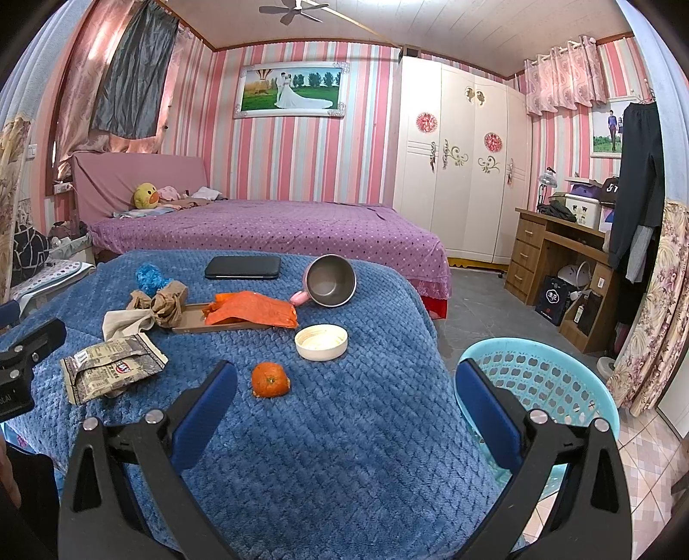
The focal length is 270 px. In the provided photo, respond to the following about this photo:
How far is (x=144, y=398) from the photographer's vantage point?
0.186m

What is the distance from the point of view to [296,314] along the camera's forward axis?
357 mm

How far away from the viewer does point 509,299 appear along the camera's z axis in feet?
6.188

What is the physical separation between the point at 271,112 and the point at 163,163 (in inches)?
54.66

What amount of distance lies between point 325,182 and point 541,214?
227.4 cm

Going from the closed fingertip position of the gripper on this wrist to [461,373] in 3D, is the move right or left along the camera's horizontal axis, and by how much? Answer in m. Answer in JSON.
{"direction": "right", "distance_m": 0.048}

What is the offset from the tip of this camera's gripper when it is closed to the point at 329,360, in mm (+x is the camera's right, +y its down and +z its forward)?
(-19, 49, 157)

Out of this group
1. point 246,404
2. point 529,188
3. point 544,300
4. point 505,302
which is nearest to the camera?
point 246,404

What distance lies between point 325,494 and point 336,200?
3.052 metres

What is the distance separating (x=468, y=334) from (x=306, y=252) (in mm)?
965

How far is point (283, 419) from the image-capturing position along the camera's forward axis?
20.6cm

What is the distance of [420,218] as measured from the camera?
8.053 ft

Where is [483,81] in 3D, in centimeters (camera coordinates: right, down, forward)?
(147.5, -214.4, 192.4)

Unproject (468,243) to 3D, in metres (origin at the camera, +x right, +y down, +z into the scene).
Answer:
(1.281, -0.414, 2.531)

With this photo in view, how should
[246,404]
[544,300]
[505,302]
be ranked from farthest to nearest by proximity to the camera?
[505,302] → [544,300] → [246,404]

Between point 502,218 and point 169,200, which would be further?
point 502,218

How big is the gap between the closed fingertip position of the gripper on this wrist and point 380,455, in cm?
11.5

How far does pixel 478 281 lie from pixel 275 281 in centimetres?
220.0

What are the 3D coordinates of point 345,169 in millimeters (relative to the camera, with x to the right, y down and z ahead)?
(-2, -1309, 2861)

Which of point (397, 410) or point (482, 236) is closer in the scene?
point (397, 410)

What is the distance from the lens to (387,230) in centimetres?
123.1

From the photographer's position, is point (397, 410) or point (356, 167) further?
point (356, 167)

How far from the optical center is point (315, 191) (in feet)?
9.654

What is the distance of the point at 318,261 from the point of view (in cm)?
40.4

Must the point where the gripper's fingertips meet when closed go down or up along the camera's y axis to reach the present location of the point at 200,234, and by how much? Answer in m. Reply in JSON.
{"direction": "up", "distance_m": 0.264}

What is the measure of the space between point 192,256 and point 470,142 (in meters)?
2.655

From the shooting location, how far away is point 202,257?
549 mm
